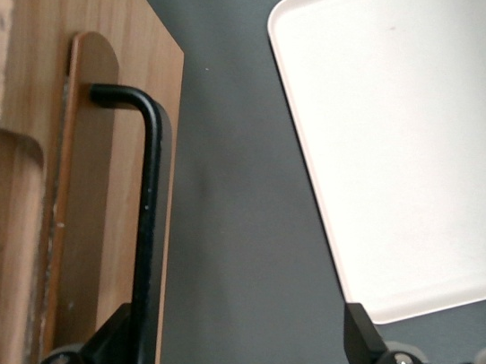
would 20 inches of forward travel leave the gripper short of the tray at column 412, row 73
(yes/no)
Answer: No
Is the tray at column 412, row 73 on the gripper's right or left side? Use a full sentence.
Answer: The tray at column 412, row 73 lies to the gripper's right.
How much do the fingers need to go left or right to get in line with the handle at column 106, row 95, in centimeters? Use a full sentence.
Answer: The side offset from the fingertips to the handle at column 106, row 95 works out to 5.7 centimeters to the left.
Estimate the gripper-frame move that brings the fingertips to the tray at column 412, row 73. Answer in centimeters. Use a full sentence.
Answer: The TCP reaches the tray at column 412, row 73 after a tool-frame translation of 17.8 centimeters to the right, 15.4 centimeters up and 25.0 centimeters forward.
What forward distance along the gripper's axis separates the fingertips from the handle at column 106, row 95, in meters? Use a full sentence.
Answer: The forward offset of the handle at column 106, row 95 from the gripper's fingertips along the gripper's pointing direction is 0.005 meters.
